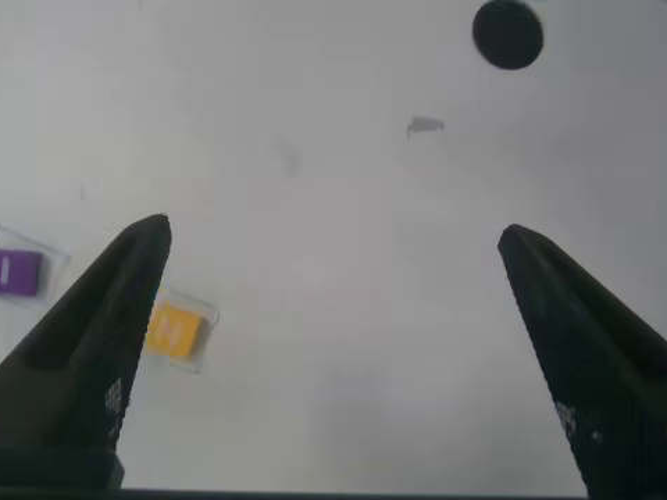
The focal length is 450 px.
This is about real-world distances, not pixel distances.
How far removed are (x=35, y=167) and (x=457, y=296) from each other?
0.314m

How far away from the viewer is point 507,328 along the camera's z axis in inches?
13.59

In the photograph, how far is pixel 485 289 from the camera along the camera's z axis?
345mm

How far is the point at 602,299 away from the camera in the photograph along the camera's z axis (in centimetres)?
10.2

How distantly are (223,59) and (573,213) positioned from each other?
290 mm

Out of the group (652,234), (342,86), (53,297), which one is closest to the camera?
(53,297)

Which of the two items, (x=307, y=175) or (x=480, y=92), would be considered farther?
(x=480, y=92)

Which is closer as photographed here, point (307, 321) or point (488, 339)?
point (307, 321)

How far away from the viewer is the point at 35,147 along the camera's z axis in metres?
0.297

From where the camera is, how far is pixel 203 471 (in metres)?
0.300

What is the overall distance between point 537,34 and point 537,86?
43mm

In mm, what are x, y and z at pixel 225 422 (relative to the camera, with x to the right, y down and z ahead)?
(-75, 119, 305)

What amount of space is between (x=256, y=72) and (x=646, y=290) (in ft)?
1.125

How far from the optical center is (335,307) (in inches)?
12.78

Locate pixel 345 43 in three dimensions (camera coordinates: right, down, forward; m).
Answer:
(0.008, -0.155, 0.342)

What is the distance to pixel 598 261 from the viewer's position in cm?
36.2

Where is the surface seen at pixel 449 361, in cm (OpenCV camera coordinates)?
(8.4, 8.2, 33.5)

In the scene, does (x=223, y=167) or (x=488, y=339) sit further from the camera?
(x=488, y=339)

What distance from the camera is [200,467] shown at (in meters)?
0.299

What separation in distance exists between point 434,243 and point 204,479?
232mm

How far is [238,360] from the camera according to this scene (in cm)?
31.0

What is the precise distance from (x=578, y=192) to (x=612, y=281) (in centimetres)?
7.3

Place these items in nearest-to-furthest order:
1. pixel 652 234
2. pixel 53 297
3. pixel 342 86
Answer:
pixel 53 297
pixel 342 86
pixel 652 234
